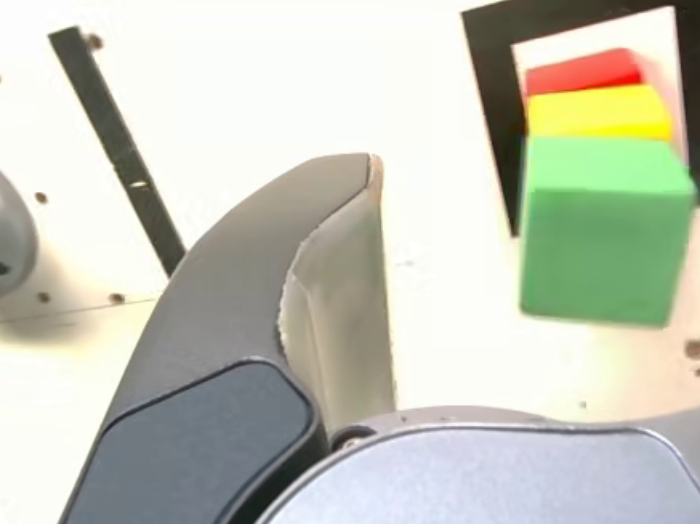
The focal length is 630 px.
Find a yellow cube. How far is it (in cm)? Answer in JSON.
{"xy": [598, 116], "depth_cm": 19.4}
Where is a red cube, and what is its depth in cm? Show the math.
Location: (582, 72)
Endpoints: (525, 78), (641, 64)
Span in pixels = sqrt((641 - 525)^2 + (78 - 64)^2) = 117 px
Physical span: about 4.3 cm
Depth = focal length * physical span / span in pixels = 630 * 4.3 / 117 = 23.2 cm
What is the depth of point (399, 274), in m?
0.319
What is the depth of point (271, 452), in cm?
6.4
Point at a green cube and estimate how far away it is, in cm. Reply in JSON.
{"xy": [601, 228], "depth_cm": 16.1}
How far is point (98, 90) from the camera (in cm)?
30.3
